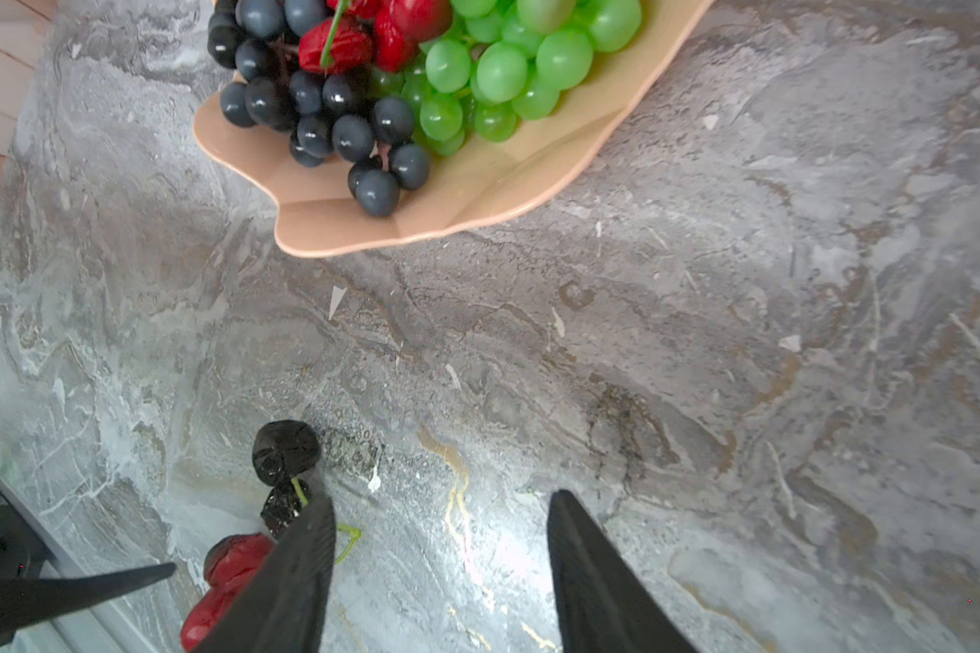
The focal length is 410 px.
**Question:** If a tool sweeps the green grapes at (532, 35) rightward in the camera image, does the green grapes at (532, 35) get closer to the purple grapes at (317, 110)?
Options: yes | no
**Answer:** no

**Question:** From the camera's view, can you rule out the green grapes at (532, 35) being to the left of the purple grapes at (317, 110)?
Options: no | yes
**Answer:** yes

